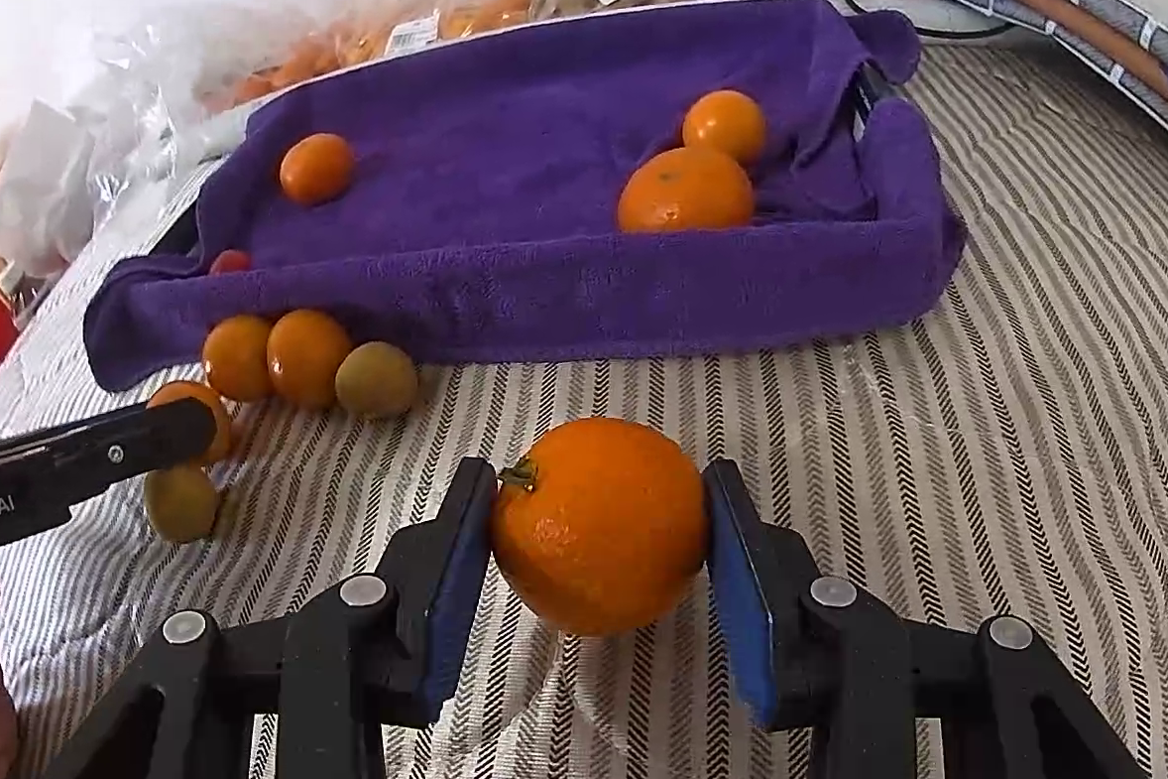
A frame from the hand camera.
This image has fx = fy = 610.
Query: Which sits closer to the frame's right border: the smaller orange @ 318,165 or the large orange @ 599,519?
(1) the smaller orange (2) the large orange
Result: 2
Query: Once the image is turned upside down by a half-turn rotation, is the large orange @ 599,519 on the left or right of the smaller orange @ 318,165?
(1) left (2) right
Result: 1
